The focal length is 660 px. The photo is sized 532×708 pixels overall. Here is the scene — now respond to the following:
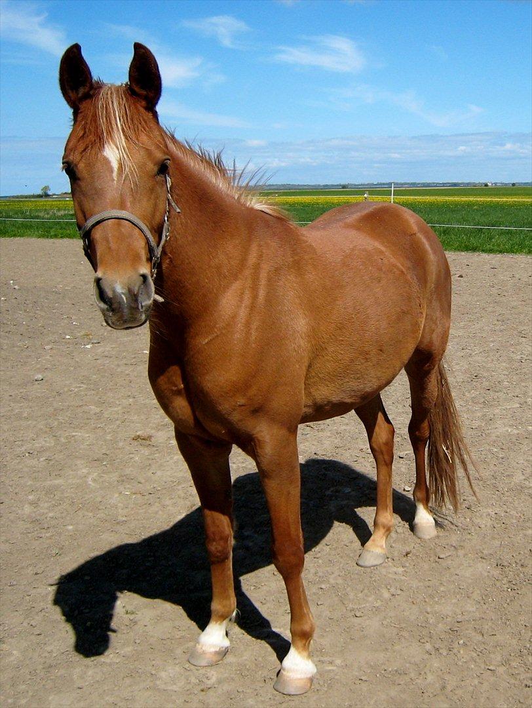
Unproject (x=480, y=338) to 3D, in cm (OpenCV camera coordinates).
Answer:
(252, -18, 770)

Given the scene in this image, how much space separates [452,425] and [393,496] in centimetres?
72

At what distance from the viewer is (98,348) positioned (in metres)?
7.89

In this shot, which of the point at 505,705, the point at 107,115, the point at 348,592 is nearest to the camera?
the point at 107,115

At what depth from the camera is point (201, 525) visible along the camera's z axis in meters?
4.20

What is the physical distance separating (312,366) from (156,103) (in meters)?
1.27

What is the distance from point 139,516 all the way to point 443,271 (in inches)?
98.4

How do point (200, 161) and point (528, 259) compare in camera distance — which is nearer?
point (200, 161)

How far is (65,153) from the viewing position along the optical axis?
84.8 inches

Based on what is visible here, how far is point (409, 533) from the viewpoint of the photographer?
13.5 ft

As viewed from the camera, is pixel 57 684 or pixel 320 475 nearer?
pixel 57 684

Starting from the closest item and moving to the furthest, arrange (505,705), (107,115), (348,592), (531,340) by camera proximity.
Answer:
(107,115) < (505,705) < (348,592) < (531,340)

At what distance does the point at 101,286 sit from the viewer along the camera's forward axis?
198cm

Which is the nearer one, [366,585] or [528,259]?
[366,585]

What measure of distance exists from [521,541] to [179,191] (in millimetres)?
2796

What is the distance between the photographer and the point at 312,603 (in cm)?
341

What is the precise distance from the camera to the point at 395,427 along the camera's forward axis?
5.50 meters

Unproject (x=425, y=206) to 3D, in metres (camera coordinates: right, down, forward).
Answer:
(9.08, -8.38, 37.31)

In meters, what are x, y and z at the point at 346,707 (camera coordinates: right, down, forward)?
(0.33, 1.45, 2.69)

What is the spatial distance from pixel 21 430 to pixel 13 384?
1.24 metres

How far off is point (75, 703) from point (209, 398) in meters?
1.41

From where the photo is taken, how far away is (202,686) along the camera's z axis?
2.85m

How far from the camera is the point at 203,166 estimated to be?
8.75 feet
